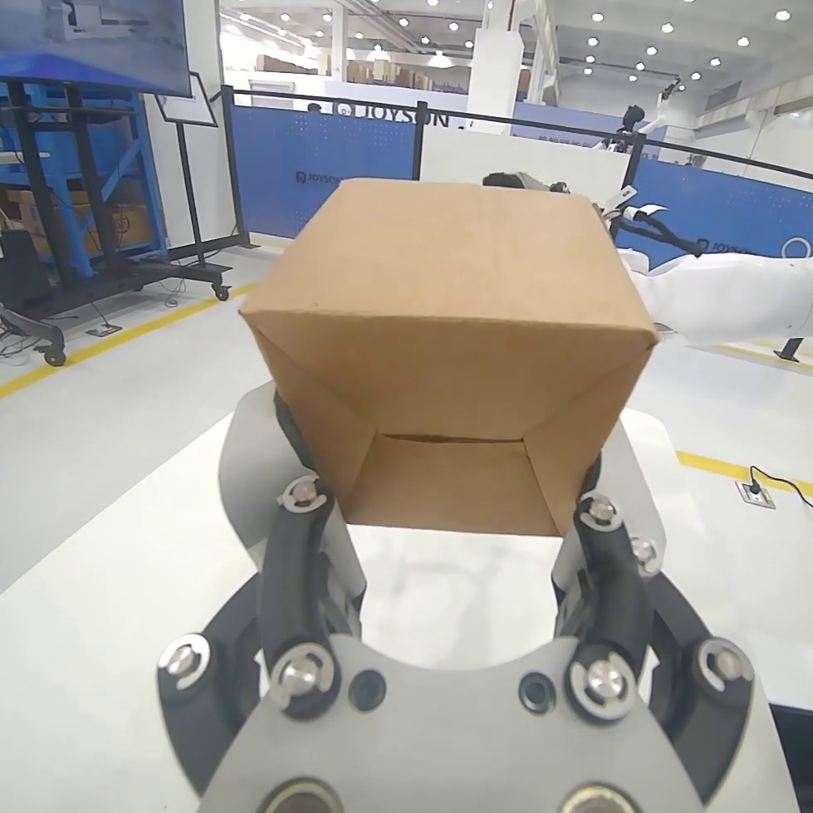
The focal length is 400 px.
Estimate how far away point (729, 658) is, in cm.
7.1
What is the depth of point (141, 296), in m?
2.233
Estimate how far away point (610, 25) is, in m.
4.772
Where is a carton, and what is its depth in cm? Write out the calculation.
Position in the image: (444, 324)
Opposite edges: (257, 343), (643, 370)
Apparent size = √((643 - 257)² + (370 - 343)²) = 387 px
True size ≈ 8.3 cm
Depth = focal length · true size / apparent size = 400 · 8.3 / 387 = 8.6 cm
